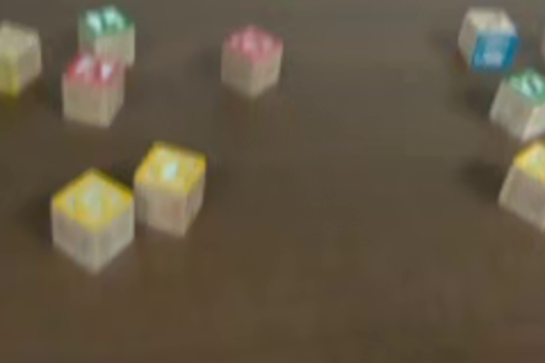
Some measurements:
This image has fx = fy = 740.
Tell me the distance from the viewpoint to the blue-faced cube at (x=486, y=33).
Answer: 55.6cm.
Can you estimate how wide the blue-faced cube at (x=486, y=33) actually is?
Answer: 4.1cm.
